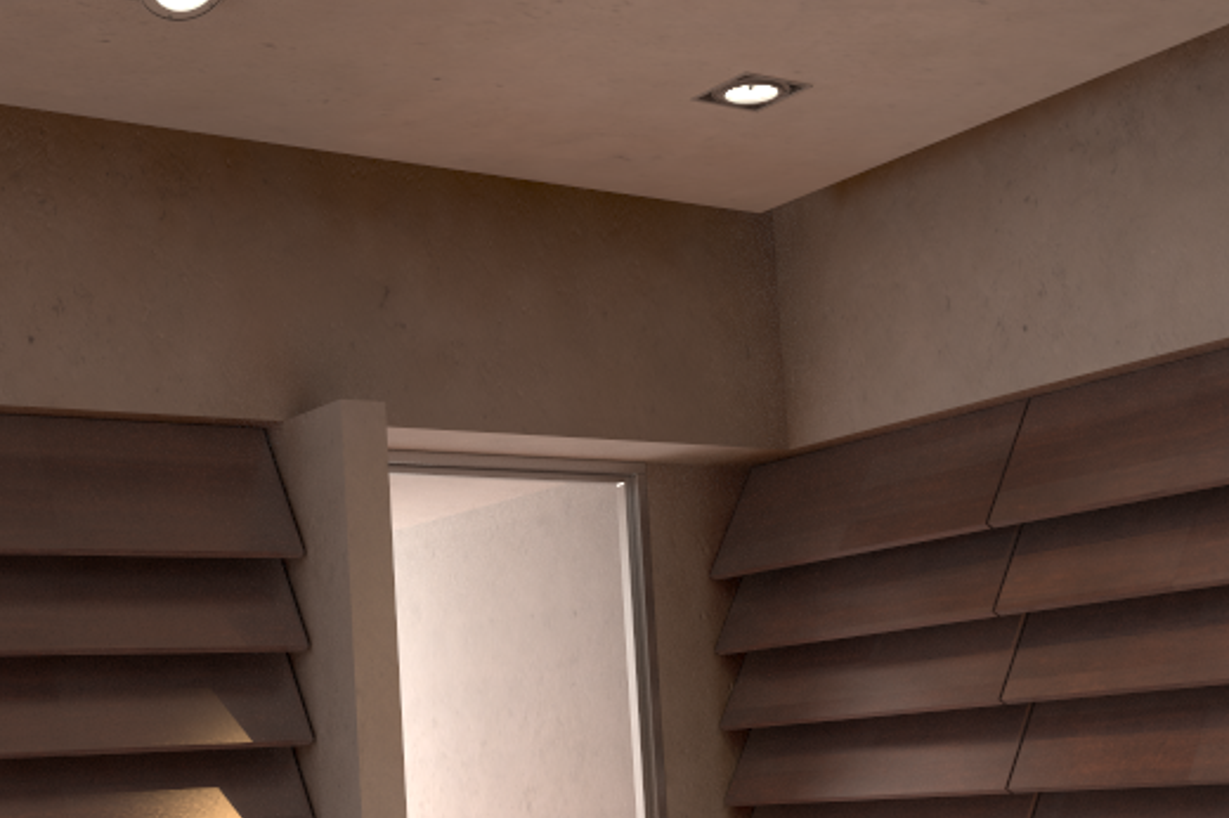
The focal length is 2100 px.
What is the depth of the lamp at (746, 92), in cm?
398.0
